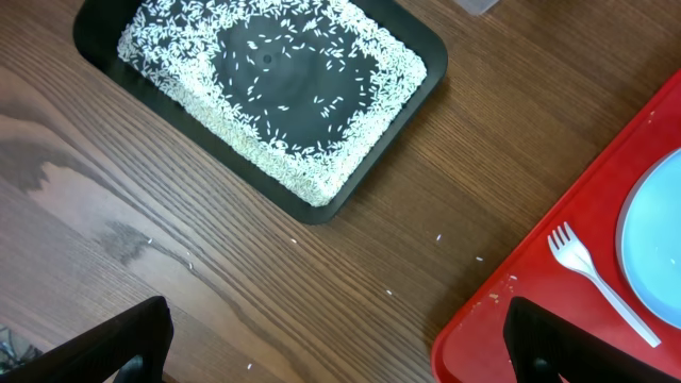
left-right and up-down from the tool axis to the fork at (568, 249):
8.3 inches right / 4.5 inches down
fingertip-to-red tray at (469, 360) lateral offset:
5.1 inches right
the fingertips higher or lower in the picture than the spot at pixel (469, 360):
higher
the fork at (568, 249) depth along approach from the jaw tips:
7.5 inches
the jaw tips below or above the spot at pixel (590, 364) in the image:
above
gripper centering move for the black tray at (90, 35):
8.5 inches left / 2.5 inches up
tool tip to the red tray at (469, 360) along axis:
6.4 inches
